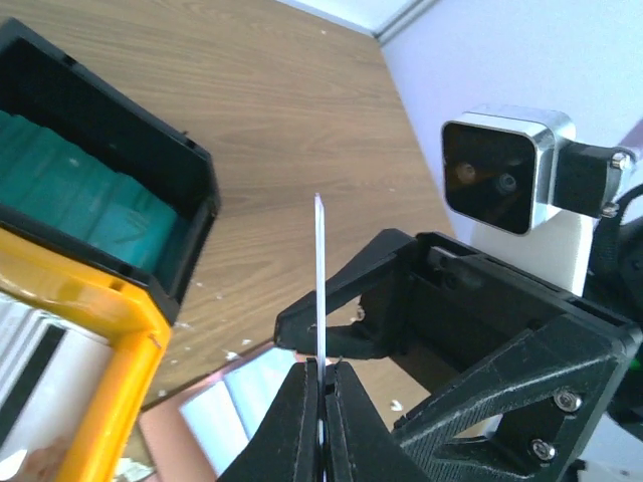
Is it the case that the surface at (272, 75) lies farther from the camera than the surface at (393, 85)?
No.
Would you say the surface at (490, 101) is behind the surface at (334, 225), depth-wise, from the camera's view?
Yes.
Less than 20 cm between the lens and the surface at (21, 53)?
No.
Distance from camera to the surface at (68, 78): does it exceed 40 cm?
No.
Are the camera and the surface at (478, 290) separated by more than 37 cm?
No.
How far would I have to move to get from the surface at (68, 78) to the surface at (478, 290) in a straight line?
It comes to 27.7 cm.
